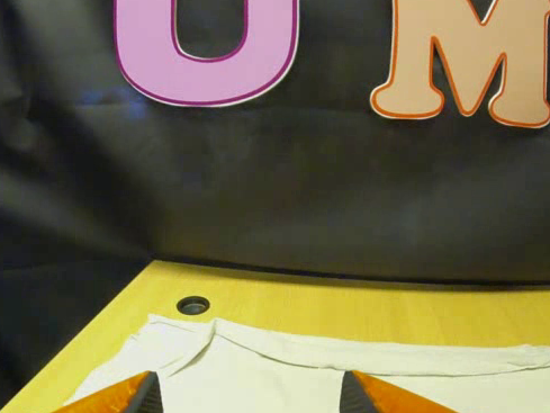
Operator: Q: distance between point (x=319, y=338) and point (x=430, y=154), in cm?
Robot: 32.4
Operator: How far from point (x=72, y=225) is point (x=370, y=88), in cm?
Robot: 56.1
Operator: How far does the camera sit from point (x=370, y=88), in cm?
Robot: 43.7
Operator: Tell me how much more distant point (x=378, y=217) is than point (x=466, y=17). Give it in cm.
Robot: 15.4
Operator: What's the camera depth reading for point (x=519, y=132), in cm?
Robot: 43.1
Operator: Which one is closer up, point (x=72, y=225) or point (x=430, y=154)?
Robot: point (x=430, y=154)
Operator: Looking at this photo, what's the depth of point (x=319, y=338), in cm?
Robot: 45.5
